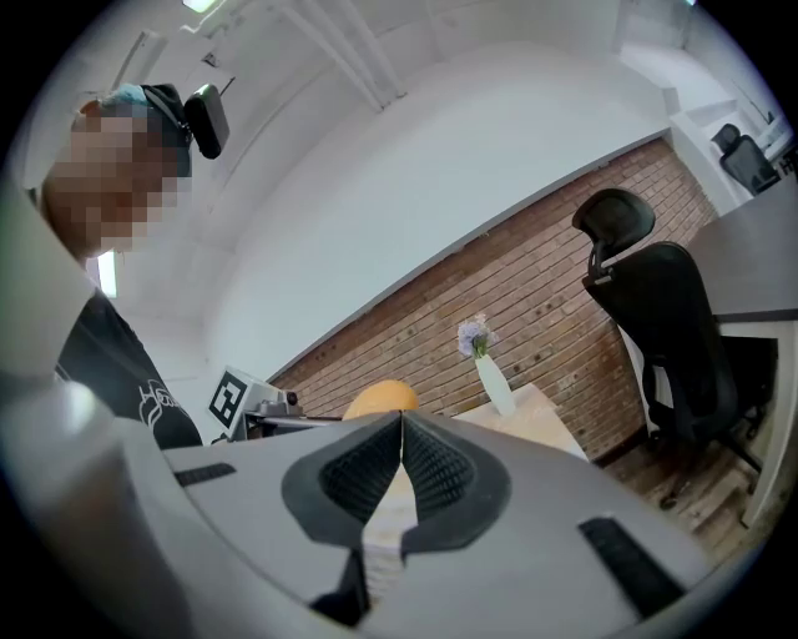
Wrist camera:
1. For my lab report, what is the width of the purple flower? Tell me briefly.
Around 11.7 cm, I'd say.
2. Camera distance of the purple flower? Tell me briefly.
Its depth is about 56.3 cm.
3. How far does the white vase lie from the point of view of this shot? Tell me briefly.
I'd say 55.5 cm.
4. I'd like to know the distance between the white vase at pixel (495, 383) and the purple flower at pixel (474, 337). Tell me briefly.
Roughly 17.0 cm in a straight line.
